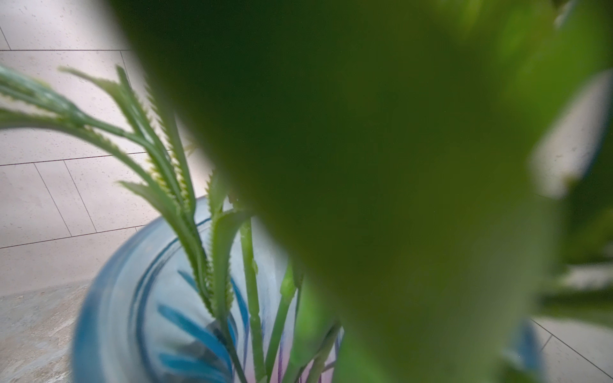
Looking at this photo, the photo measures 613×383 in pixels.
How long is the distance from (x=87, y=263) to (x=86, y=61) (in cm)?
30.5

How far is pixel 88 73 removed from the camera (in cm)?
30.6

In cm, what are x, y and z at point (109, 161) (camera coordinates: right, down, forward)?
(-30.6, -5.5, 34.6)

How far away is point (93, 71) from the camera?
1.008 ft

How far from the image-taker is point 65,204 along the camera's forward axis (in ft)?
1.123

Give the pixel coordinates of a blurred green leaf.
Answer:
[365,165]

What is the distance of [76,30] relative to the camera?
28.9 centimetres

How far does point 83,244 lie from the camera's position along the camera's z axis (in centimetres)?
36.5

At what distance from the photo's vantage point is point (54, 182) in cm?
33.0

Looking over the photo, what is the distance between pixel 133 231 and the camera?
1.265ft

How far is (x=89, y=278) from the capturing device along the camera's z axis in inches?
14.97

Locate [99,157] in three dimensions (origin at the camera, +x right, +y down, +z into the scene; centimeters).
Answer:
(-31.7, -6.0, 34.0)
